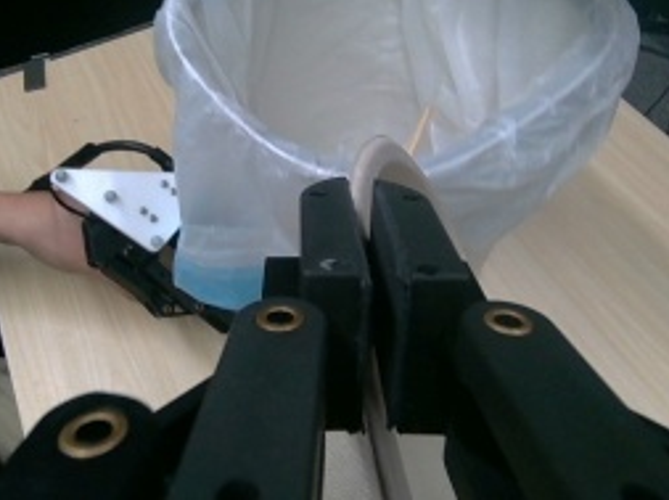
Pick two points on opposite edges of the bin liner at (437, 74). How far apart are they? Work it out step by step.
Real span ≈ 21.4 cm
Edge pixels: (175, 119), (636, 41)
Span in pixels = √((636 - 175)² + (119 - 41)²) = 468 px
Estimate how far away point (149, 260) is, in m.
0.379
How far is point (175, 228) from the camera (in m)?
0.334
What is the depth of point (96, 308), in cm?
44.8
